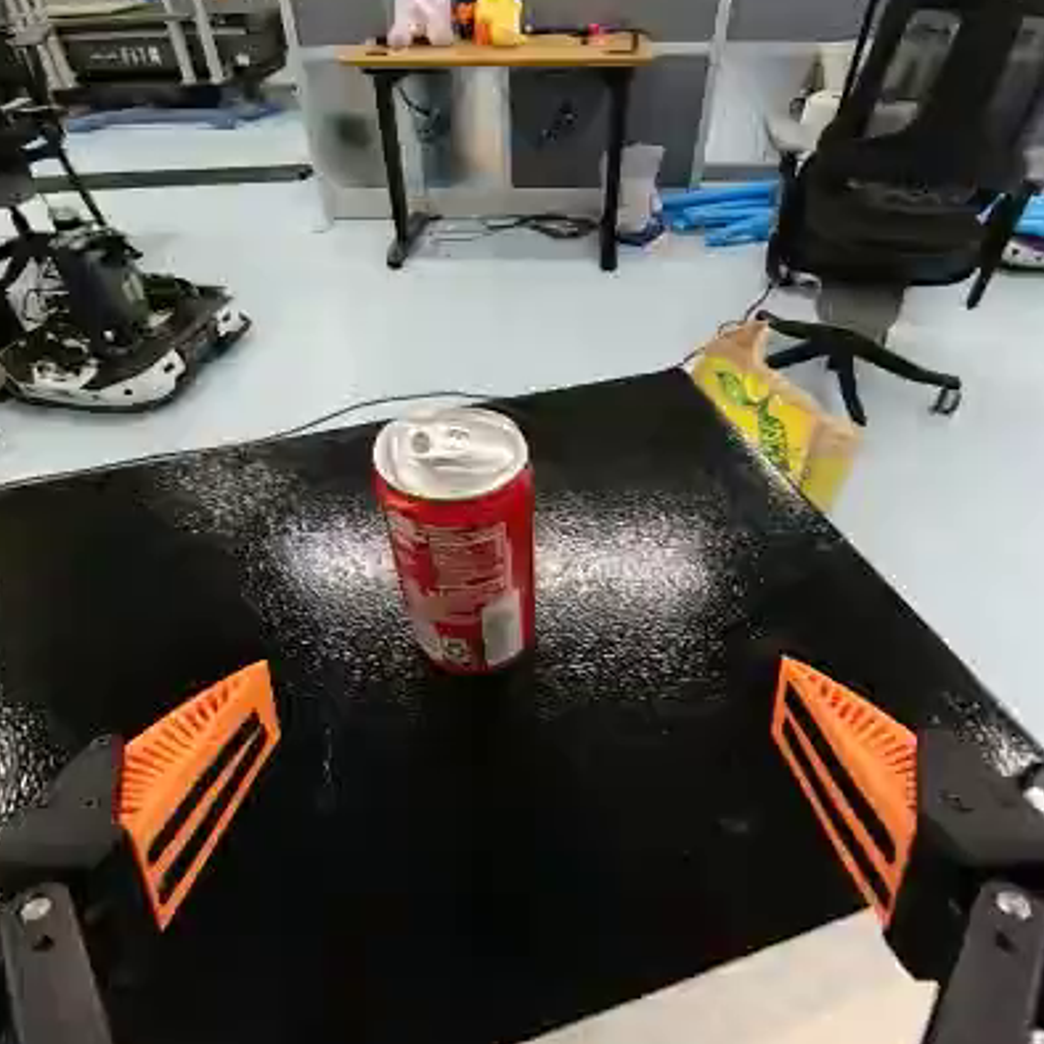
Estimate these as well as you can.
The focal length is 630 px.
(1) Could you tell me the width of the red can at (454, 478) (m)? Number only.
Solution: 0.051
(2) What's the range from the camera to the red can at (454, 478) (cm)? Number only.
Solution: 21.6
